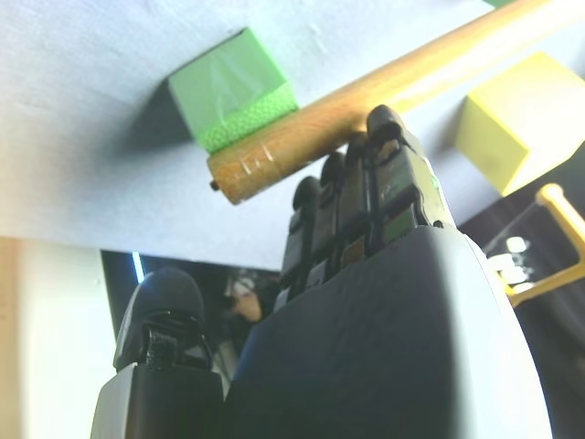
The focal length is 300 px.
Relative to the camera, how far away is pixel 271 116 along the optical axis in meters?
0.161

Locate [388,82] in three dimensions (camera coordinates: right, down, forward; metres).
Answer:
(0.039, -0.078, 0.155)

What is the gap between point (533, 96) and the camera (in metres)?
0.338

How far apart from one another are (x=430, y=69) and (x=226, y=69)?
109mm

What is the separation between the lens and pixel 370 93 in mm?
155

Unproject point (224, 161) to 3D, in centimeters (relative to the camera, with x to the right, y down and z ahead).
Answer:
(-4.6, -3.8, 15.6)

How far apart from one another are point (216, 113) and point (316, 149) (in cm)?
5.5

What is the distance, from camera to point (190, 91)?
16.5cm

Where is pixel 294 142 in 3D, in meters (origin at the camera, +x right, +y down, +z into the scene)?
(-0.009, -0.048, 0.156)

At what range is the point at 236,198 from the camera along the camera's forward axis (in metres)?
0.163

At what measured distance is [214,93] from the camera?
0.525ft

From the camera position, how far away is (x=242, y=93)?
0.508 feet

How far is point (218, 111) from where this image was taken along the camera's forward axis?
0.509ft

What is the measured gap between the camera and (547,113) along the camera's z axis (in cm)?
32.6
